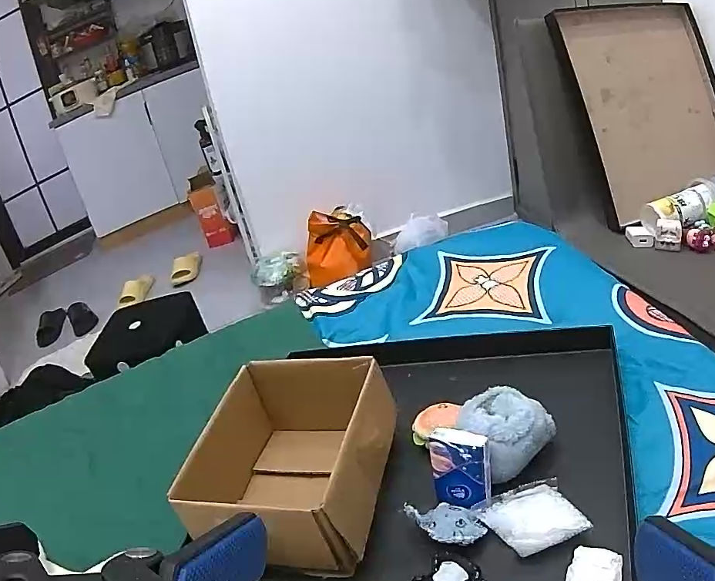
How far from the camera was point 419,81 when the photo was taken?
1.749m

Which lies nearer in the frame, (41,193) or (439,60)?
(439,60)

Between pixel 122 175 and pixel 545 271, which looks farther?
pixel 122 175

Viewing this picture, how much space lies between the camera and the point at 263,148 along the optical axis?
67.31 inches

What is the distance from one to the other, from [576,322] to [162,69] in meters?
2.684

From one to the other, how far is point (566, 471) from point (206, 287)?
1806mm

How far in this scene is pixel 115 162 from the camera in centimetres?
268.3

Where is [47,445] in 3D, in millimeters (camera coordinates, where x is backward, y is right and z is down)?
(-768, -485, 213)

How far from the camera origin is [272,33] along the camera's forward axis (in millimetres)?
1567

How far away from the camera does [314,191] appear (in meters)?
1.805

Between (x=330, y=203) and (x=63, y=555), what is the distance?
1.418 metres

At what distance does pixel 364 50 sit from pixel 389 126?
0.264 m

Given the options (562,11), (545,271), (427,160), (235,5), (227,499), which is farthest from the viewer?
(427,160)

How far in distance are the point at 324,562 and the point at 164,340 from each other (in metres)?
1.094

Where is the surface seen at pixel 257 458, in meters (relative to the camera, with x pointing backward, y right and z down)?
(-0.606, -0.113, 0.180)

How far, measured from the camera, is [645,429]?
0.499 metres

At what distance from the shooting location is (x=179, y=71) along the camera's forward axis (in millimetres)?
2604

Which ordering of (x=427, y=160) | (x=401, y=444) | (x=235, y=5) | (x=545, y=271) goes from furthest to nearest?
(x=427, y=160)
(x=235, y=5)
(x=545, y=271)
(x=401, y=444)

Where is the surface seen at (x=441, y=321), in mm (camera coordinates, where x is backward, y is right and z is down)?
(-761, 111, 41)

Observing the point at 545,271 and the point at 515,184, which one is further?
the point at 515,184

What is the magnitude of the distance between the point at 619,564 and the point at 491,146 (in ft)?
5.649

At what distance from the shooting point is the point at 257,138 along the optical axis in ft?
5.551

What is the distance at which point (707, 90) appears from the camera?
0.949 meters
